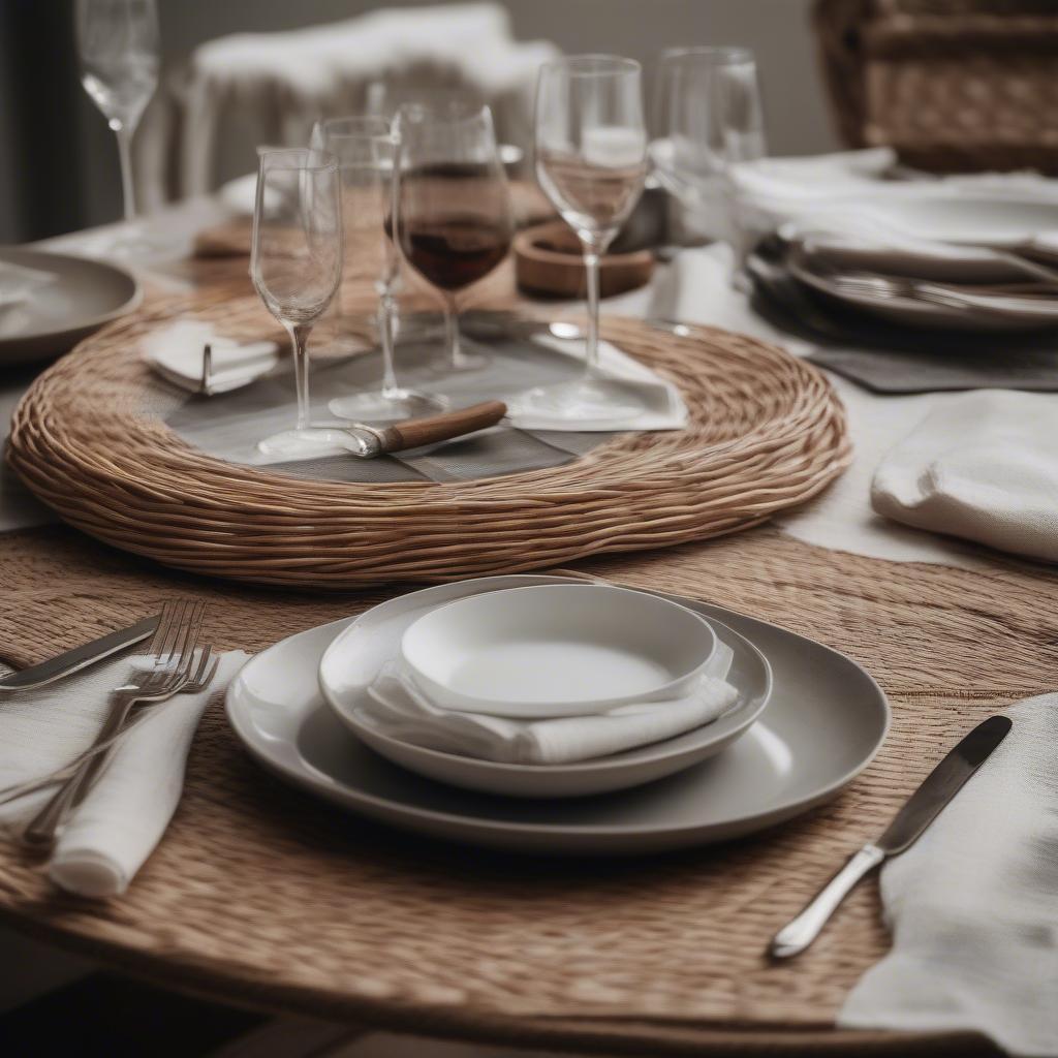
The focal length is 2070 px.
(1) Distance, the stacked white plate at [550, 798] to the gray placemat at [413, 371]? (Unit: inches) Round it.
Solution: Around 22in
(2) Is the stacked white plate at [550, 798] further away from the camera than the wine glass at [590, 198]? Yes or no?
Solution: No
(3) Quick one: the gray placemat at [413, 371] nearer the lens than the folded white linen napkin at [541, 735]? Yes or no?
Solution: No
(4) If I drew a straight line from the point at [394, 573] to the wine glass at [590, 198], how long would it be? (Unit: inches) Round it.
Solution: Around 13in
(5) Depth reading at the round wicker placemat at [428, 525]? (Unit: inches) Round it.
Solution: Around 42in
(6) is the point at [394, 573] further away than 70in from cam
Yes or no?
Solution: No
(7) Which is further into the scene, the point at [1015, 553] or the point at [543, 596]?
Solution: The point at [1015, 553]
